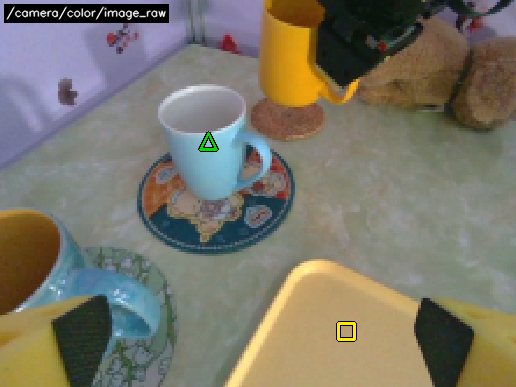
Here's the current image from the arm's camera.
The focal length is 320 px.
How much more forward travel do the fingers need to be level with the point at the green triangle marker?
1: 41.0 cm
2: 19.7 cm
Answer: 2
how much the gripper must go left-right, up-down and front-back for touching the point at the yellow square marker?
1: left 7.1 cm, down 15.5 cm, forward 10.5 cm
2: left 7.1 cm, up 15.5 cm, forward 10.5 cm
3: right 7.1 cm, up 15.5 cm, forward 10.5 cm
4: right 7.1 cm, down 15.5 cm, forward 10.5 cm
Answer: 4
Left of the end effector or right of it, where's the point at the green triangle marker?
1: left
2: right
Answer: 1
